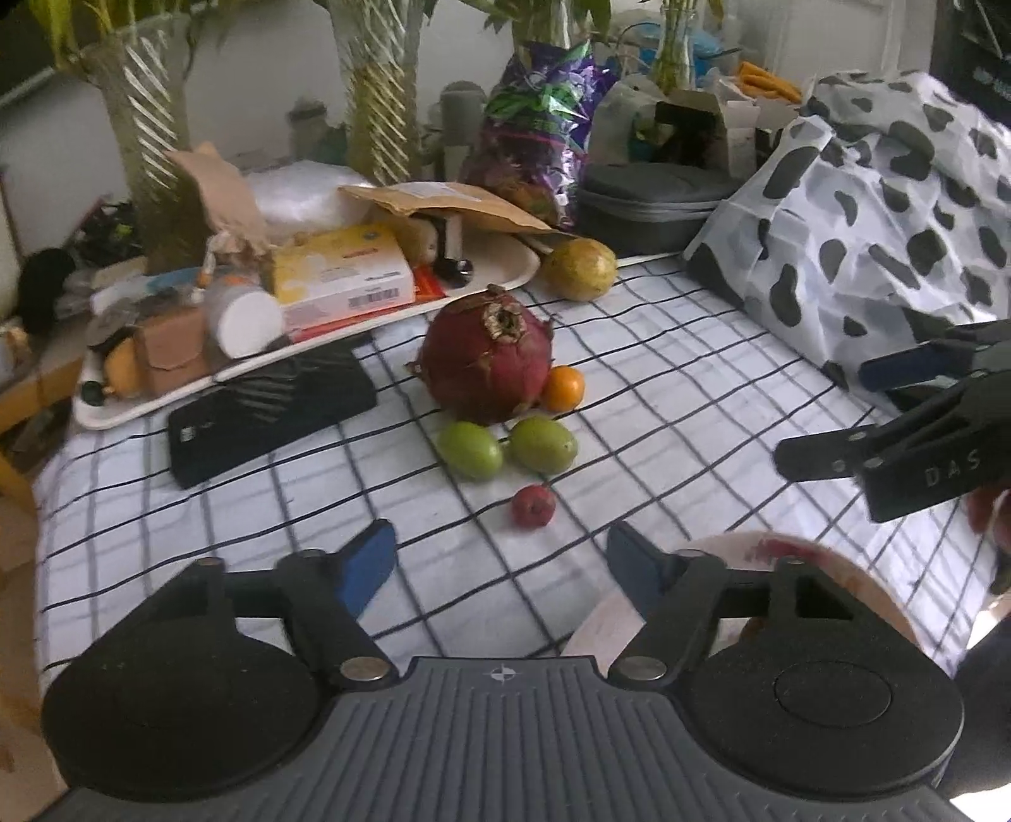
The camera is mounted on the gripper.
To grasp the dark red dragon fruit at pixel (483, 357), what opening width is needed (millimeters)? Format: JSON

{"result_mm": 73}

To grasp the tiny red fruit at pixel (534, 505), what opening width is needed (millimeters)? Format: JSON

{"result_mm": 24}

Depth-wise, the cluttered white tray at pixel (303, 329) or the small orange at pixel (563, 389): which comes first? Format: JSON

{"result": "small orange"}

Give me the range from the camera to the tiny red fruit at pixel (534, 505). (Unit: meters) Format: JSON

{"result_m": 0.232}

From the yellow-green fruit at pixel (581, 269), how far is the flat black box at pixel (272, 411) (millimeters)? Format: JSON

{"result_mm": 254}

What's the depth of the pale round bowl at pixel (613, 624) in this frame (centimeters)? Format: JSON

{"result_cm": 17.7}

